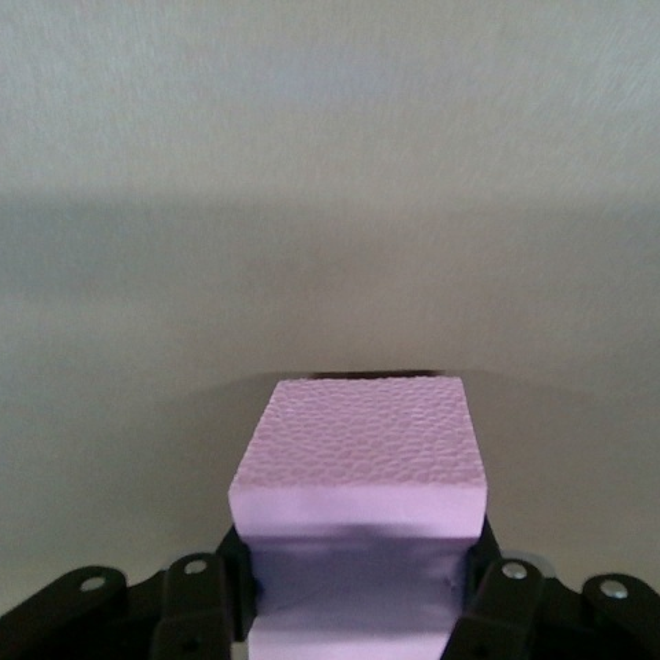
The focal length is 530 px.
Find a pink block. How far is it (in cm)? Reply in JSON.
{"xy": [358, 495], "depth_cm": 12.2}
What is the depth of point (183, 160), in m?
0.163
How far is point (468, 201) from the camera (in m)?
0.166
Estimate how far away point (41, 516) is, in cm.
20.6
